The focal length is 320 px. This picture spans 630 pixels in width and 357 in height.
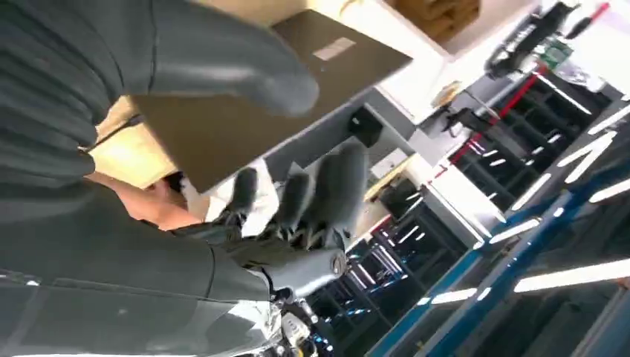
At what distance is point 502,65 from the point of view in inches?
30.13

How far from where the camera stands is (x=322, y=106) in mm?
422

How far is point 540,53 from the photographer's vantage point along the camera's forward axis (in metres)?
0.801

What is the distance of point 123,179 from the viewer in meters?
0.648

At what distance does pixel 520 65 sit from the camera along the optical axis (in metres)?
0.743
